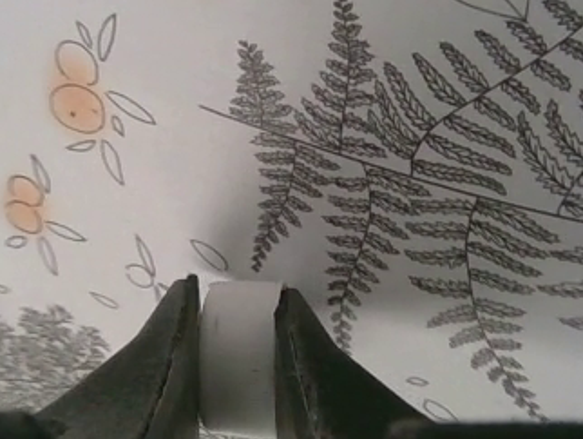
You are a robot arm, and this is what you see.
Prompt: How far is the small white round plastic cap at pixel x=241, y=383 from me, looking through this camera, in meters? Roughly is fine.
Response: 0.13m

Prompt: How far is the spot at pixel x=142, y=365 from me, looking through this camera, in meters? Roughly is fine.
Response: 0.10m

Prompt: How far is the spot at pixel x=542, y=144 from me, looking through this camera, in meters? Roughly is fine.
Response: 0.12m

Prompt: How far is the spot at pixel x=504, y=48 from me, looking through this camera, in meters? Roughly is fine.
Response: 0.11m

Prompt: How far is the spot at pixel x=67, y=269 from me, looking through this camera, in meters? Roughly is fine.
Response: 0.17m

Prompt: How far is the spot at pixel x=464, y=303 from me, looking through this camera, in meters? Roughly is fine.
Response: 0.14m

